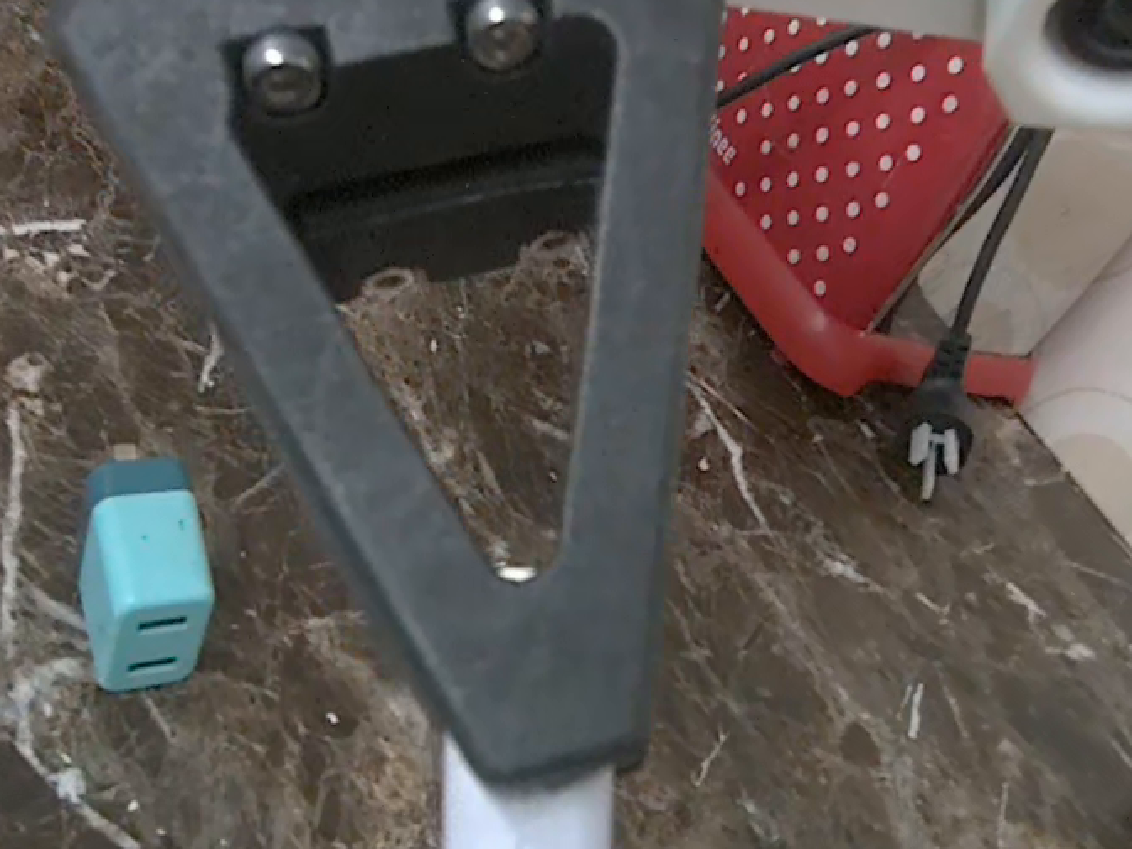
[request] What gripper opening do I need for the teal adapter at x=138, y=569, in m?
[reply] It's about 0.033m across.
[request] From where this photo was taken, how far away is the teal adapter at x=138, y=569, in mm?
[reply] Depth: 290mm.
